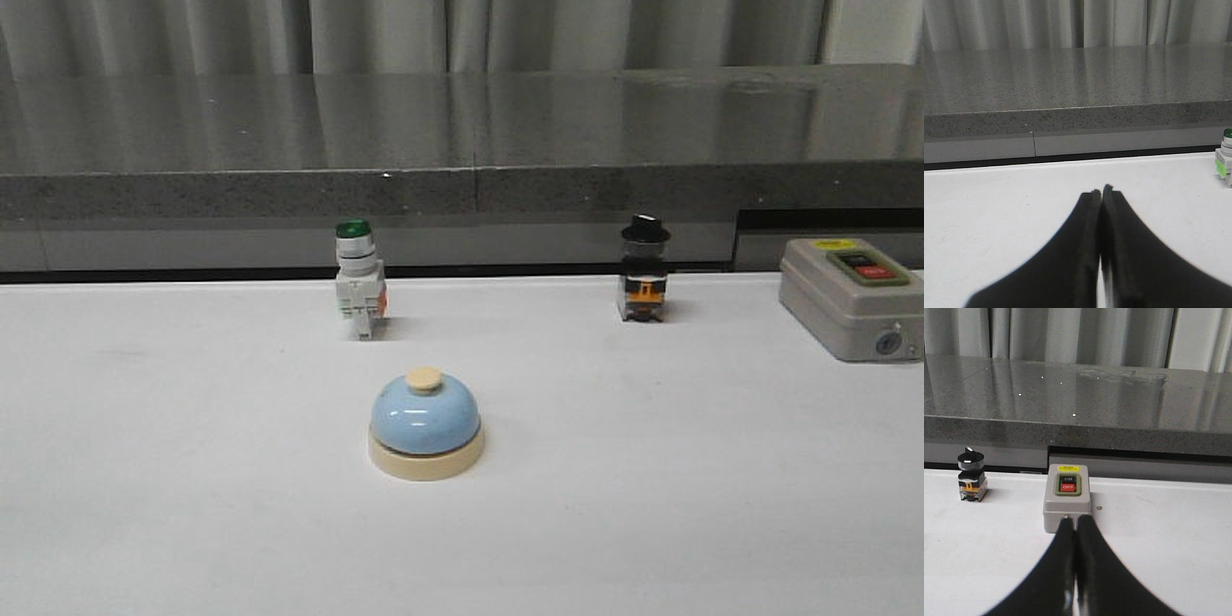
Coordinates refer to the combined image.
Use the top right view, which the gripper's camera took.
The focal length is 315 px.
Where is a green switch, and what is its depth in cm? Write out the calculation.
Location: (1230, 158)
Opposite edges: (1230, 127), (1230, 187)
Apparent size = 187 - 127 = 60 px
Actual size ~ 8.4 cm
Depth = focal length * actual size / apparent size = 315 * 8.4 / 60 = 44.1 cm
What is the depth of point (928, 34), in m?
1.035
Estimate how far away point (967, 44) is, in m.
1.077
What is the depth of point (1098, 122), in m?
0.509
